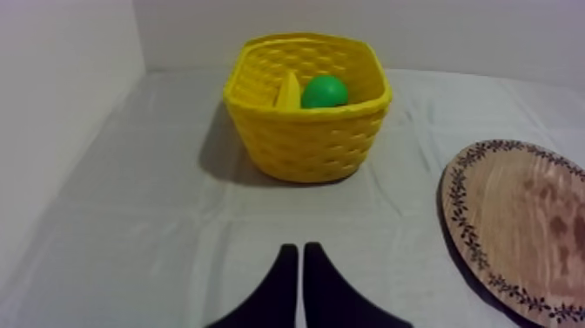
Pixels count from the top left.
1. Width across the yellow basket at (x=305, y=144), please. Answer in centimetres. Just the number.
17.4
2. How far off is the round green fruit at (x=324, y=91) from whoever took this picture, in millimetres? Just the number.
457
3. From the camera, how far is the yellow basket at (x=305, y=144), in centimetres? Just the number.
35.2
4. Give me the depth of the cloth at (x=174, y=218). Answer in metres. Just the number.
0.366
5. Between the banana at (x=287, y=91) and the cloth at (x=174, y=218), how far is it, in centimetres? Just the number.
24.7
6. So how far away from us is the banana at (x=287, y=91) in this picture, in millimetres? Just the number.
490
